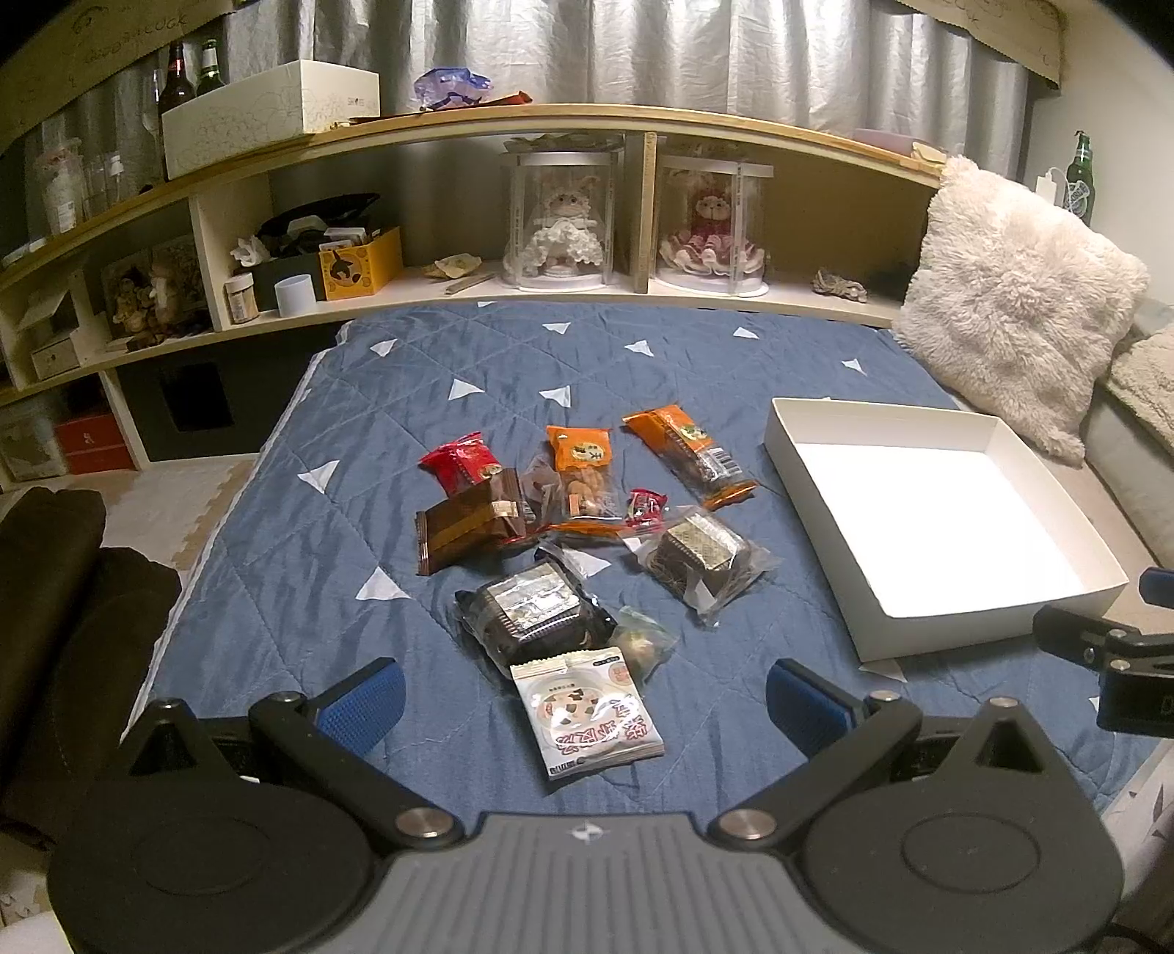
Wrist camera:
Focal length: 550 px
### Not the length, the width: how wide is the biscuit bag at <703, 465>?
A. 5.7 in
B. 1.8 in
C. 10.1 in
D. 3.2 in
B

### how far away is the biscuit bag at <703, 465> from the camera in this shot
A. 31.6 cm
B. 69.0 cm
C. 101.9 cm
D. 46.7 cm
D

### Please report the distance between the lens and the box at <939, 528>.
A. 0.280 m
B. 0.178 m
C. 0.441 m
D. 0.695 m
C

